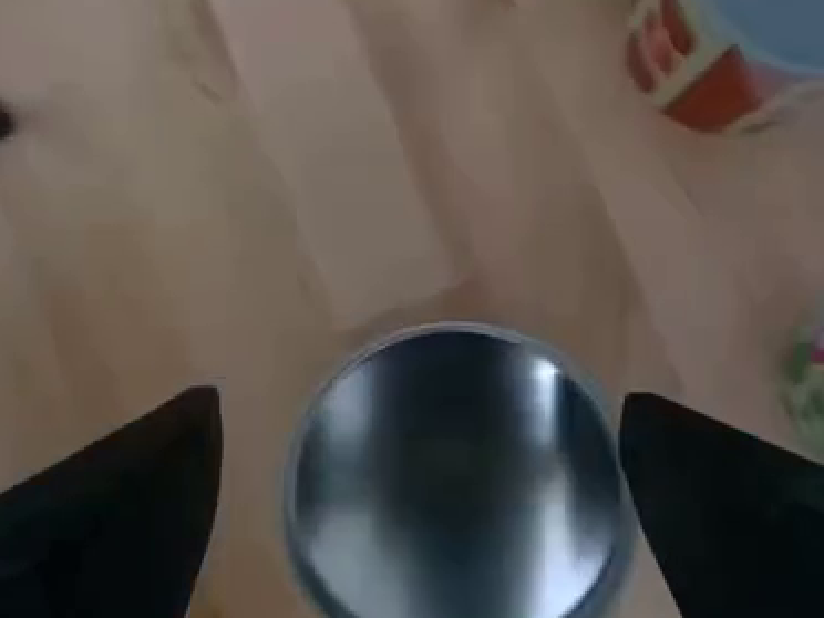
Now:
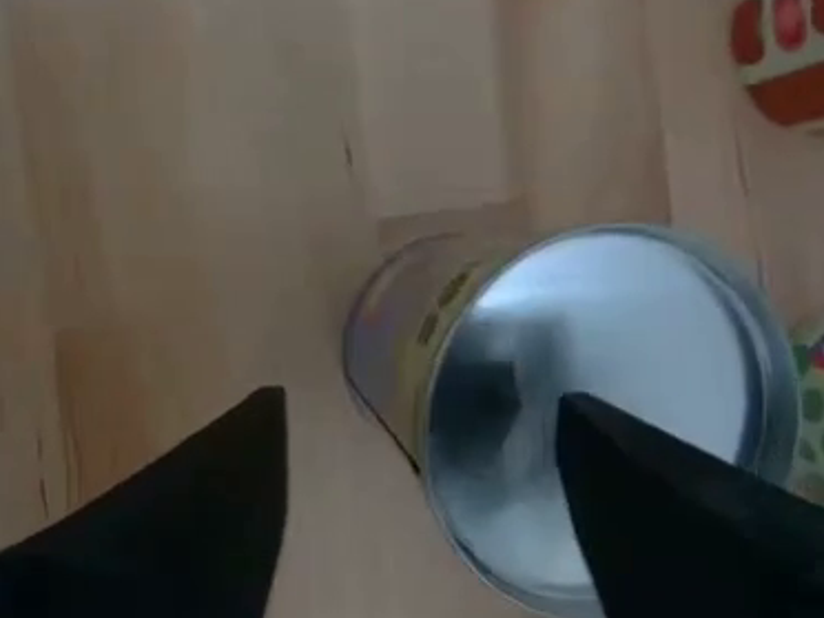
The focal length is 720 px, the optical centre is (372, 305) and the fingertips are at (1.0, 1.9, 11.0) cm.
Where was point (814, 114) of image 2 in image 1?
[725, 118]
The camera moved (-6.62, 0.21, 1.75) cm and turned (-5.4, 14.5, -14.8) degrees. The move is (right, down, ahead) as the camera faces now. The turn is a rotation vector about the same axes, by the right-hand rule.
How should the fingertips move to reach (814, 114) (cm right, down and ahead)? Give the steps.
In image 1: (725, 118)
Lens distortion: small
Without the rotation = (725, 118) rotated by (5.4, -14.5, 14.8) degrees = (567, 133)
Disparity in x = 567 - 814 = -247 px
Pixels from centre = 567 - 372 = 195 px
Depth = (focal length * move right - pixels from centre * move ahead) / disparity = (720 * (-6.62) - 195 * 1.75) / (-247) = (-4766.4 - 341.25) / (-247) = -5107.65 / (-247) = 20.7 cm
Right of the camera ~ 12.9 cm
Down from the camera ~ -5.6 cm
From the fingertips = (right, down, depth) - fingertips = (12.9, -5.6, 20.7) - (1.0, 1.9, 11.0) = (11.9, -7.5, 9.7) cm
Between the fingers? no
